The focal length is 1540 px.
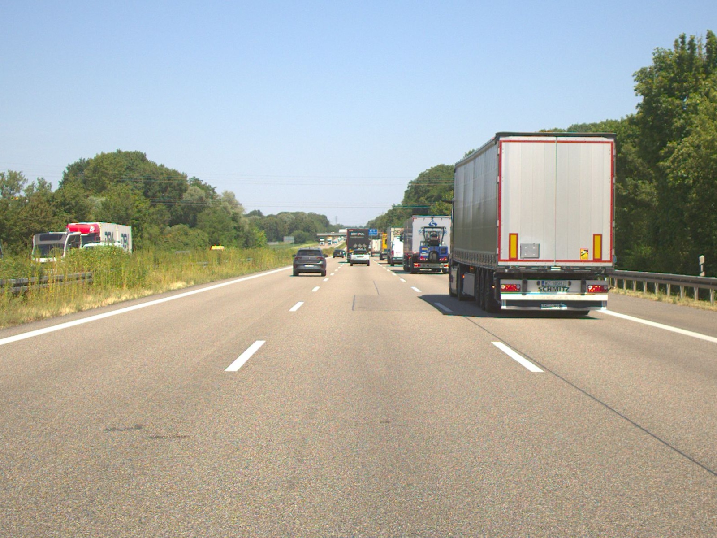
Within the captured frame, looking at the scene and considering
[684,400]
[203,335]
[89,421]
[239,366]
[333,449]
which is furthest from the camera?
[203,335]

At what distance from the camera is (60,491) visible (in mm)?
9523

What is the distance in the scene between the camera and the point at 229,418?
13565mm

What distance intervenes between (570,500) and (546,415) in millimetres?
4910

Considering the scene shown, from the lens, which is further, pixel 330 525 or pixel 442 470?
pixel 442 470

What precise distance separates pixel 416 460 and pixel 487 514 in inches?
89.7

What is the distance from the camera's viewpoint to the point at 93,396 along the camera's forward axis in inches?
605

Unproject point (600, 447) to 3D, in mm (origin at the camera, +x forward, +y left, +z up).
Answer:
(11871, -1872, -1371)

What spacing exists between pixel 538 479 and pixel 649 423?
352 cm

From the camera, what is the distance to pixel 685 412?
1441 centimetres

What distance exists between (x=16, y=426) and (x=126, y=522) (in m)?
4.71

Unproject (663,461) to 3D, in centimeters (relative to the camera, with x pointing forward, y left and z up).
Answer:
(1101, -219, -137)

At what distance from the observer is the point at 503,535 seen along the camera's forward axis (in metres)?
8.09

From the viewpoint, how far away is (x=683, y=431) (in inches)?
508

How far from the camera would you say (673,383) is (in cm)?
1752

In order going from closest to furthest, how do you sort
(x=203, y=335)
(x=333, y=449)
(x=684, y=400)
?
(x=333, y=449)
(x=684, y=400)
(x=203, y=335)

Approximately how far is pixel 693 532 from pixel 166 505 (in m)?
3.01

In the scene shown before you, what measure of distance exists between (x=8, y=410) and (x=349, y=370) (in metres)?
5.59

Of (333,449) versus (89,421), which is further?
(89,421)

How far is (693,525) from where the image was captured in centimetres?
841

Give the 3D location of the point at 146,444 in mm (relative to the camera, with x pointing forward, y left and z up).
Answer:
(11704, 1613, -1322)

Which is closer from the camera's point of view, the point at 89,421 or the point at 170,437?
the point at 170,437

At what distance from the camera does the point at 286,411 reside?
14.2m
